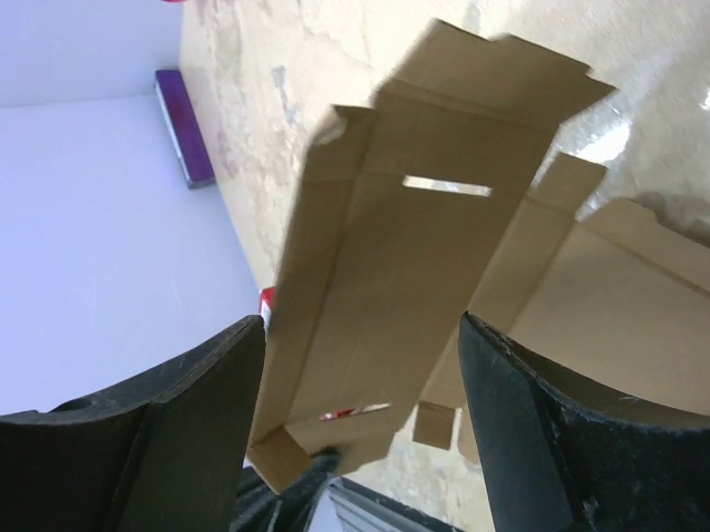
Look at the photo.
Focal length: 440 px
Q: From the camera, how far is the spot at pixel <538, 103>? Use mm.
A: 143 millimeters.
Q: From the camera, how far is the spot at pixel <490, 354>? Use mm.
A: 111 millimeters.
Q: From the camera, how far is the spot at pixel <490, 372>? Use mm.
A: 112 millimeters.
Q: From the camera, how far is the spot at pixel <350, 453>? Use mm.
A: 242 millimeters.
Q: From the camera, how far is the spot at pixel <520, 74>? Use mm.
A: 131 millimeters.
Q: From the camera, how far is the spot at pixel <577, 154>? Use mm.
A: 193 millimeters.
